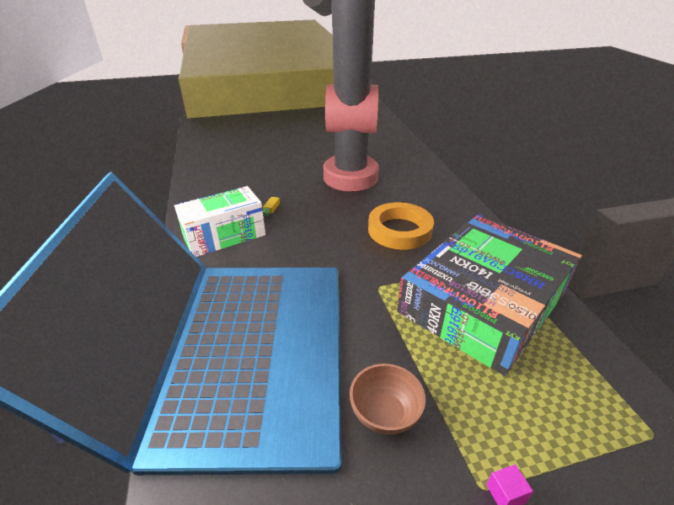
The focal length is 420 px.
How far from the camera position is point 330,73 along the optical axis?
1.21 meters

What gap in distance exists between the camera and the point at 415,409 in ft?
1.49

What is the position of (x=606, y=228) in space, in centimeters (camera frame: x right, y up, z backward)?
(98.1, 8.7, -153.5)

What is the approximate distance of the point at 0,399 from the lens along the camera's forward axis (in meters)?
0.33

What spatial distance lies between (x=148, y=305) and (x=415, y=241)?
1.354 feet

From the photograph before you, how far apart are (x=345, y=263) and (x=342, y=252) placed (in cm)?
2.9

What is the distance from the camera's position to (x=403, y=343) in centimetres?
54.5

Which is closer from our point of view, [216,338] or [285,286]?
[216,338]

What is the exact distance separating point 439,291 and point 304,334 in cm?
17.9

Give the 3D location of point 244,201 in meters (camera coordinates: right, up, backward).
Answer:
(-0.152, 0.084, -0.696)

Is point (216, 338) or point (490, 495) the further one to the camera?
point (216, 338)

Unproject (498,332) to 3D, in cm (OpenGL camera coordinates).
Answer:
(18.3, -9.0, -47.8)

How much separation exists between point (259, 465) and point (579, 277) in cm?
166.9

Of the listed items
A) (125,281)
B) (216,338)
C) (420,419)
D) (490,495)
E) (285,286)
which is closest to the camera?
(490,495)

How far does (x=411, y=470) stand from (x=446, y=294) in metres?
0.20

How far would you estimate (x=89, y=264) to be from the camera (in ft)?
1.51

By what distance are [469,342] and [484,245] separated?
6.09 inches

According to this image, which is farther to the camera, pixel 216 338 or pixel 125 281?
pixel 216 338

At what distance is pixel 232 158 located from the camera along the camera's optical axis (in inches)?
38.64

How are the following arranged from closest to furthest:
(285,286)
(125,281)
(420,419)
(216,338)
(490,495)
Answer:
(490,495), (420,419), (125,281), (216,338), (285,286)

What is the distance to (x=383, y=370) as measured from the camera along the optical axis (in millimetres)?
481

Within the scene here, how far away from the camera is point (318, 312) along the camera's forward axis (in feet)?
1.88

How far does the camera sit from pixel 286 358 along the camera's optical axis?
512mm
